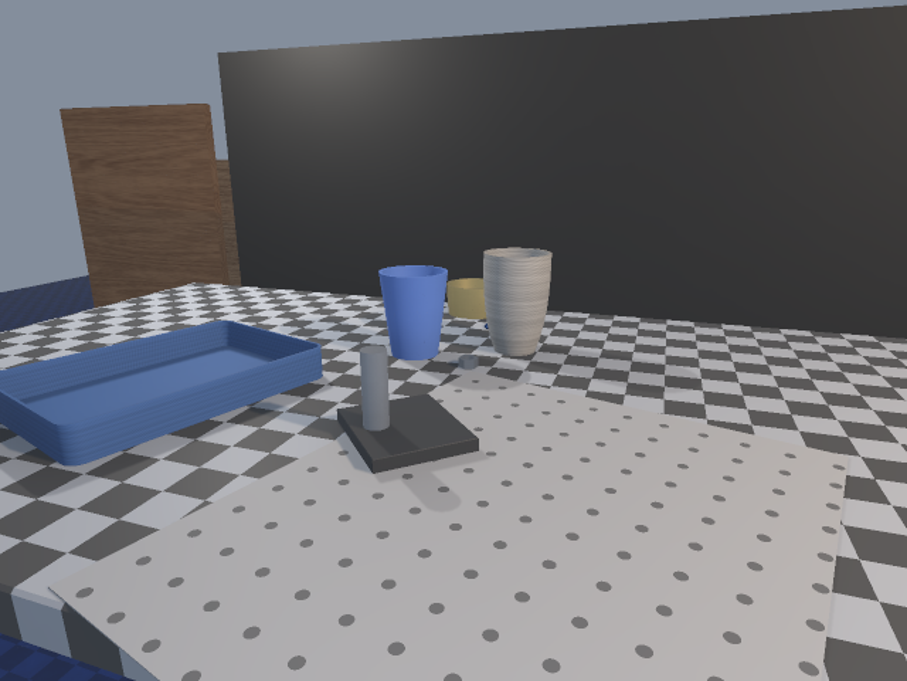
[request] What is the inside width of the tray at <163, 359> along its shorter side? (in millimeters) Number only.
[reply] 145
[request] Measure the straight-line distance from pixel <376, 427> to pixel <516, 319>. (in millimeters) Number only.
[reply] 212
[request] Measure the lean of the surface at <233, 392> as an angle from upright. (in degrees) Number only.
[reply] 0
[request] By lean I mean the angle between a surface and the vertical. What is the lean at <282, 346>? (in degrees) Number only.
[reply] 0
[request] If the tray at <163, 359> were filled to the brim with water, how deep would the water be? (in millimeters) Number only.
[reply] 26
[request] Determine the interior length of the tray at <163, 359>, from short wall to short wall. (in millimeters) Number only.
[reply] 204
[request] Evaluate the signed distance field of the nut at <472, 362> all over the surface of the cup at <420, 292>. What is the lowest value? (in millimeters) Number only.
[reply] 32
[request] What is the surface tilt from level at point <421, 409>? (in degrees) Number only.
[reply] 0
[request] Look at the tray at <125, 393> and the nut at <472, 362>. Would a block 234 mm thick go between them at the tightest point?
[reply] no
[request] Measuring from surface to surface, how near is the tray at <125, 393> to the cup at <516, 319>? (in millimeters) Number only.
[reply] 161
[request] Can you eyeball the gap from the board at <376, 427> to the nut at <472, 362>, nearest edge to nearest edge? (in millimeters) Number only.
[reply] 88
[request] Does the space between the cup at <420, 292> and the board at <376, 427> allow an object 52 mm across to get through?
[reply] yes
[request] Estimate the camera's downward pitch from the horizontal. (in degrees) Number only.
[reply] 17
